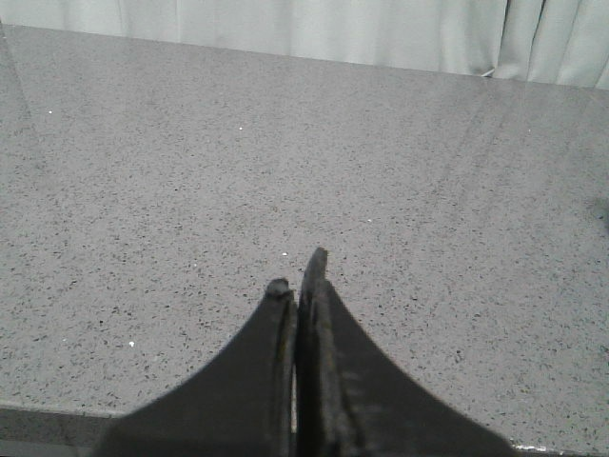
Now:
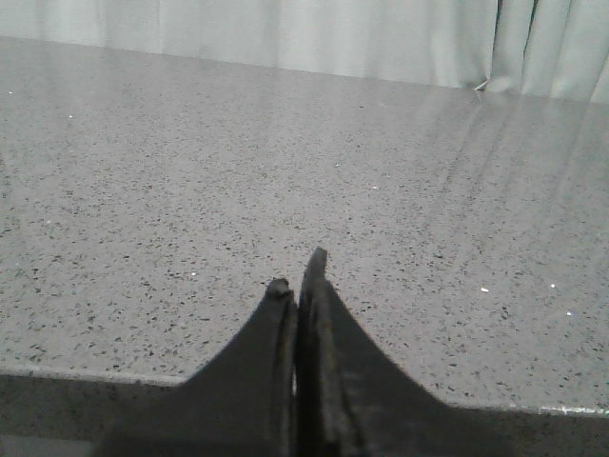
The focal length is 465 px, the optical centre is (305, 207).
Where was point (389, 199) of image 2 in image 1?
[382, 231]
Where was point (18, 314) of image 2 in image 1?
[96, 361]
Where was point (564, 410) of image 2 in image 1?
hidden
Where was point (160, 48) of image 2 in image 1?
[178, 36]
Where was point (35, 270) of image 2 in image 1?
[103, 319]
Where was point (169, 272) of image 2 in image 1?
[202, 318]
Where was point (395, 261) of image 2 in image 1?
[379, 301]
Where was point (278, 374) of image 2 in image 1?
on the gripper
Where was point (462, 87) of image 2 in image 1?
[470, 73]
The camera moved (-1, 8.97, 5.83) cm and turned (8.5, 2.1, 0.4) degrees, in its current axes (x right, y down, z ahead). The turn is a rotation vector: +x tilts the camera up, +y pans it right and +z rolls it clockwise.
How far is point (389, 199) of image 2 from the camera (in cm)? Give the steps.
Same point in image 1: (382, 231)
Lens distortion: small
Without the rotation = (382, 231) rotated by (-8.5, -2.1, -0.4) degrees = (366, 300)
Disparity in y = 300 − 199 = 101 px
Pixels from centre = 300 − 207 = 93 px
Depth = (focal length × move down − pixels from centre × move ahead) / disparity = (465 × 8.97 − 93 × 5.83) / 101 = (4171.05 − 542.19) / 101 = 3628.86 / 101 = 35.9 cm
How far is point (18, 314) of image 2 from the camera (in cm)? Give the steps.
Same point in image 1: (96, 361)
Lens distortion: small
Without the rotation = (96, 361) rotated by (-8.5, -2.1, -0.4) degrees = (62, 448)
Disparity in y = 448 − 314 = 134 px
Pixels from centre = 448 − 207 = 241 px
Depth = (focal length × move down − pixels from centre × move ahead) / disparity = (465 × 8.97 − 241 × 5.83) / 134 = (4171.05 − 1405.03) / 134 = 2766.02 / 134 = 20.6 cm
